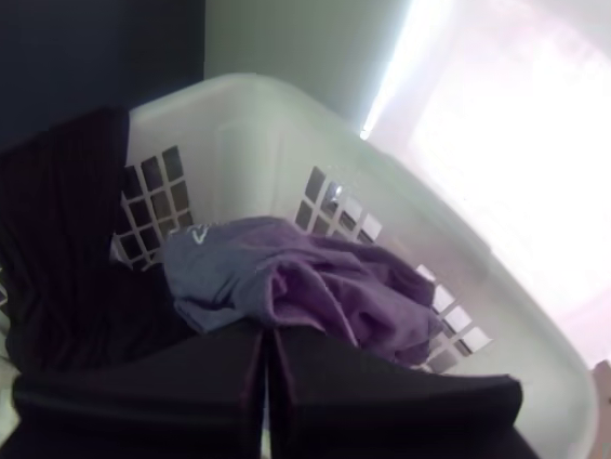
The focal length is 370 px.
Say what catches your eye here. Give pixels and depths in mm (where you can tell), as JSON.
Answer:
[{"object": "blue-grey cloth", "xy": [303, 286]}, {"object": "black cloth", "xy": [57, 205], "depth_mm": 234}]

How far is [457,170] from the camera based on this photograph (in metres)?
0.517

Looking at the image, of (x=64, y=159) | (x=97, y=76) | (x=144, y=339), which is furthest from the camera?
(x=97, y=76)

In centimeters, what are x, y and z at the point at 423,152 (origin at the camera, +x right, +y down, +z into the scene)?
(18.5, -11.8, 55.1)

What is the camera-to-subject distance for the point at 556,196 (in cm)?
41.5

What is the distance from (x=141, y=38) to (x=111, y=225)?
727mm

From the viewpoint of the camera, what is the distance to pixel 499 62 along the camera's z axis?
0.394 m

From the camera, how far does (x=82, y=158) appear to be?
24.0cm

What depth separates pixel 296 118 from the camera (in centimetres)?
30.8

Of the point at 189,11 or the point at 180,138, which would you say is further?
the point at 189,11

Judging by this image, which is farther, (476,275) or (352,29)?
(352,29)

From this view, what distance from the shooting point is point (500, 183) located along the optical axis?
18.68 inches

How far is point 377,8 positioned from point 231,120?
0.331 m

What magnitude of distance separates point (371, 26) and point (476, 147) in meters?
0.241

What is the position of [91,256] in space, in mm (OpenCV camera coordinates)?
(-174, 23, 269)

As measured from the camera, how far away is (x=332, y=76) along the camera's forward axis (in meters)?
0.625

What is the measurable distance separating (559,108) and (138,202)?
0.484m

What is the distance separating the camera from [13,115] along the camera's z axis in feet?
2.162
